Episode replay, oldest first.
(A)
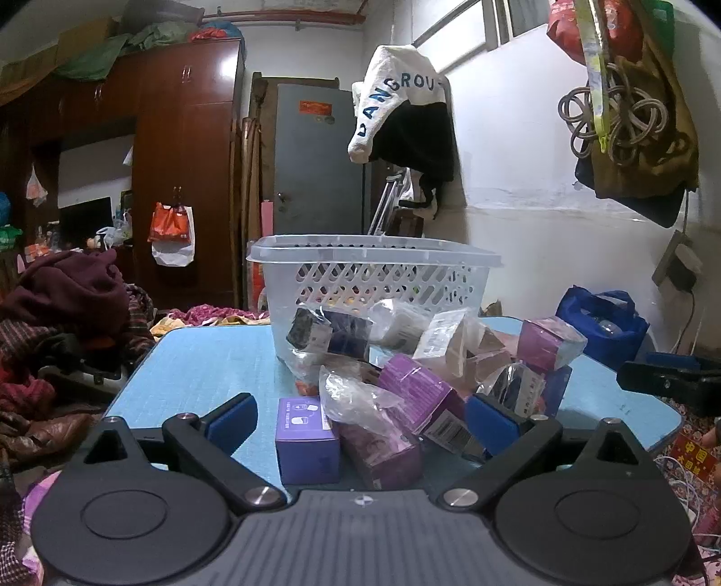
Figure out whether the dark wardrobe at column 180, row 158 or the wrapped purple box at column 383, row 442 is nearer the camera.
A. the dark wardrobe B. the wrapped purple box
B.
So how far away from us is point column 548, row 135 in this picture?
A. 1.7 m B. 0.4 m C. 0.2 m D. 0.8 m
D.
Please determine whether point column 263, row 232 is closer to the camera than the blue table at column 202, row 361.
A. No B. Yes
A.
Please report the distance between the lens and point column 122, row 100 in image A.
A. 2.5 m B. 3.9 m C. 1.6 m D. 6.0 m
C.
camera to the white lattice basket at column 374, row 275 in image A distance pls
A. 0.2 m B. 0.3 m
B.
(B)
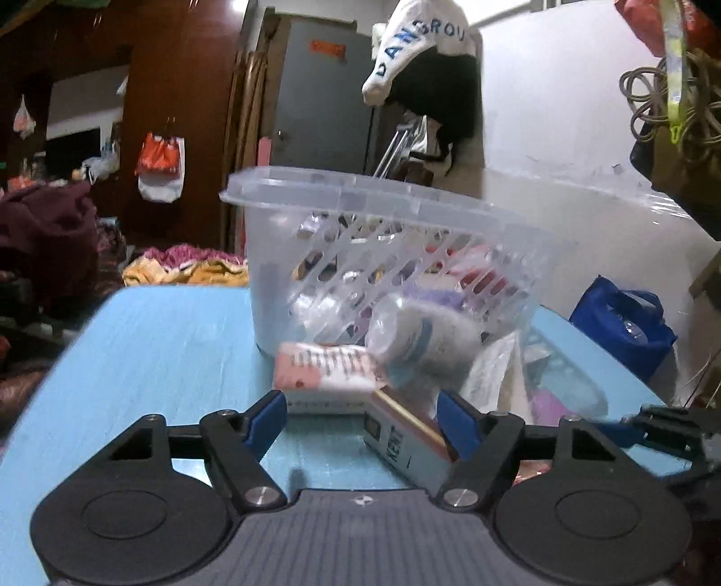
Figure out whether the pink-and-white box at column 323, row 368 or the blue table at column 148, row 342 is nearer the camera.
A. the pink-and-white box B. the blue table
A.
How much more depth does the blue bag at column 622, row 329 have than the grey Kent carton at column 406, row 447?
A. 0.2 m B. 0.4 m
B.
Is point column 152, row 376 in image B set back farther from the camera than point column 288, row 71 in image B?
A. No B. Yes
A.
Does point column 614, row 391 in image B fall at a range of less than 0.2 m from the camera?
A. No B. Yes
A.
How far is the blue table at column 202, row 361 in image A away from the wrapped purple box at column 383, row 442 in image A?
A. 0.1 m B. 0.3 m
B.
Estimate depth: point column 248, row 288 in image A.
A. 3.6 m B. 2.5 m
B.
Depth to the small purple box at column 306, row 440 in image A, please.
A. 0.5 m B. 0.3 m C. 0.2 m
C.
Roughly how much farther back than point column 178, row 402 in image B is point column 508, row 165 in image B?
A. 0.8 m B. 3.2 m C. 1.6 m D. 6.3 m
A.
